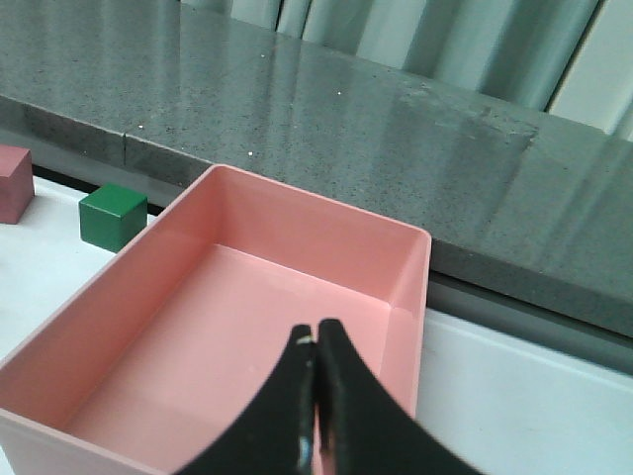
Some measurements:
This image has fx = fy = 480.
point (436, 289) ↔ point (29, 340) distance (m) ... 0.391
more remote of point (29, 340) and point (122, 426) ... point (122, 426)
range to point (181, 82) (m) ... 0.696
